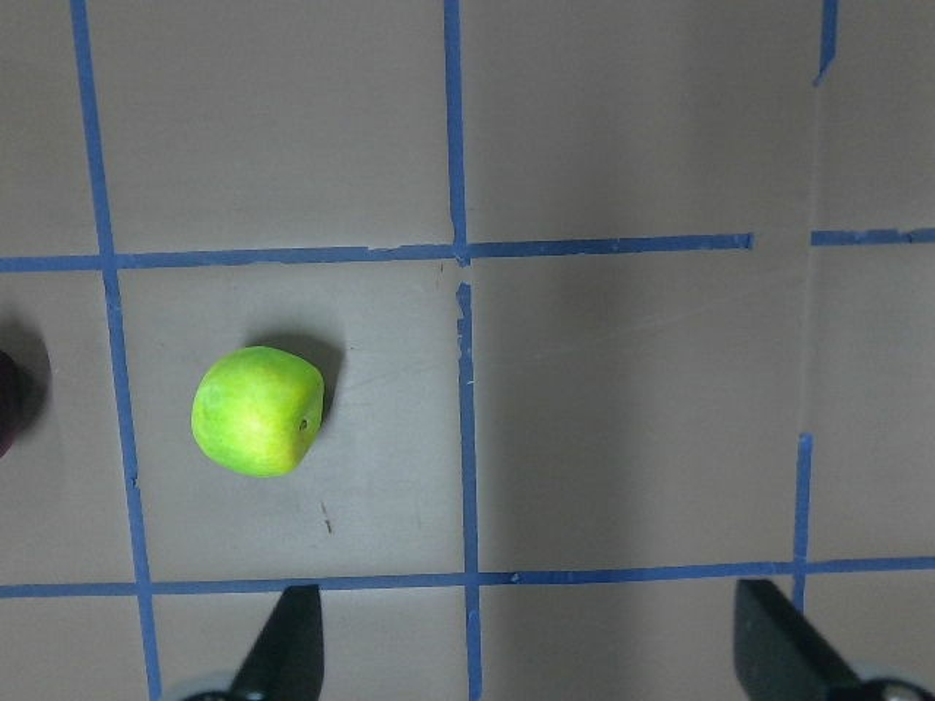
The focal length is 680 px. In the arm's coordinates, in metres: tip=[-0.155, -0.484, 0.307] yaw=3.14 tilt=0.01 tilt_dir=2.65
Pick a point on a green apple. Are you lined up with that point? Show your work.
Green apple: pixel (257, 405)
Going straight down, the gripper lands at: (487, 382)
Offset right in the picture ≈ -0.138 m
Offset up in the picture ≈ 0.001 m
Picture right, in the arm's axes = (cos(yaw), sin(yaw)) = (cos(3.14), sin(3.14)) = (-1.000, 0.002)
Picture up, in the arm's axes = (-sin(yaw), cos(yaw)) = (-0.002, -1.000)
Move = offset right · picture right + offset up · picture up = -0.138 · (-1.000, 0.002) + 0.001 · (-0.002, -1.000) = (0.138, -0.001) m
Target = tip + move = (-0.155, -0.484) + (0.138, -0.001) = (-0.017, -0.485) m
Distance to move = √(0.138² + (-0.001)²) = 0.138 m
Lined up (within 0.02 m)? 0.138 ≥ 0.02, so no
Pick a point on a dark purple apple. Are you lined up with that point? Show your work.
Dark purple apple: pixel (10, 402)
Going straight down, the gripper lands at: (487, 382)
Offset right in the picture ≈ -0.316 m
Offset up in the picture ≈ -0.003 m
Picture right, in the arm's axes = (cos(yaw), sin(yaw)) = (cos(3.14), sin(3.14)) = (-1.000, 0.002)
Picture up, in the arm's axes = (-sin(yaw), cos(yaw)) = (-0.002, -1.000)
Move = offset right · picture right + offset up · picture up = -0.316 · (-1.000, 0.002) + (-0.003) · (-0.002, -1.000) = (0.316, 0.002) m
Target = tip + move = (-0.155, -0.484) + (0.316, 0.002) = (0.161, -0.482) m
Distance to move = √(0.316² + 0.002²) = 0.316 m
Lined up (within 0.02 m)? 0.316 ≥ 0.02, so no
